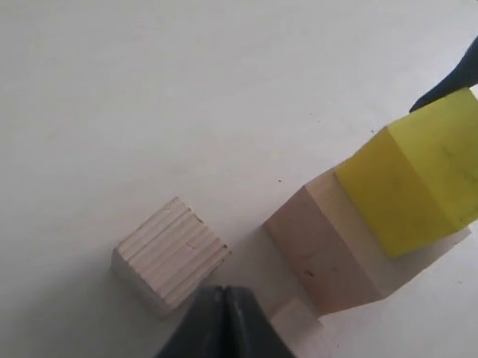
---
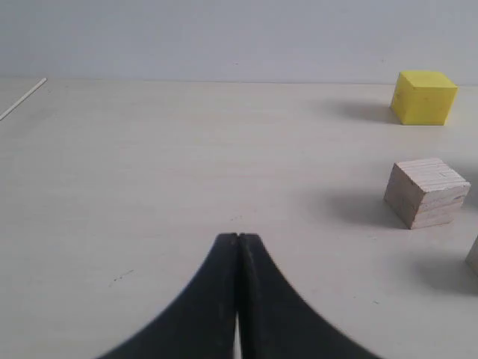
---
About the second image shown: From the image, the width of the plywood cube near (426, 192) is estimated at 7.4 centimeters.
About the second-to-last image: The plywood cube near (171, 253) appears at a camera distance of 26.8 centimeters.
